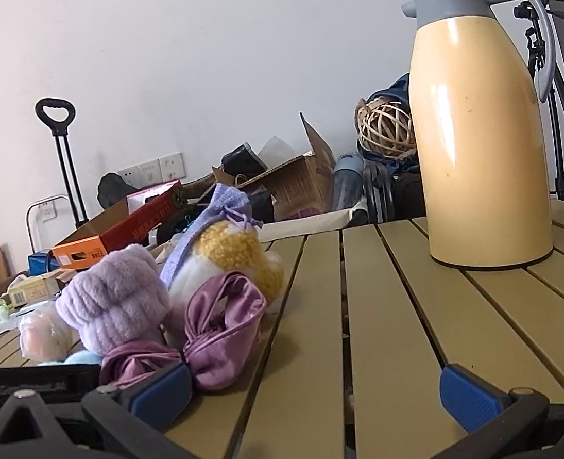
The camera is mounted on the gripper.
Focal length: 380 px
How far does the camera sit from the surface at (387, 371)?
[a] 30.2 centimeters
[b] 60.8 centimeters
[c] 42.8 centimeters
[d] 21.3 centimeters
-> d
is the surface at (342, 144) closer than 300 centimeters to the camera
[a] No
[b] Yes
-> b
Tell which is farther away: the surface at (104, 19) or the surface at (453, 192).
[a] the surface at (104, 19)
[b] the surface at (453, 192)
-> a
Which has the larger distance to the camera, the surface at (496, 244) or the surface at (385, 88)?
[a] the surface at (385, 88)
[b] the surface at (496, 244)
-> a
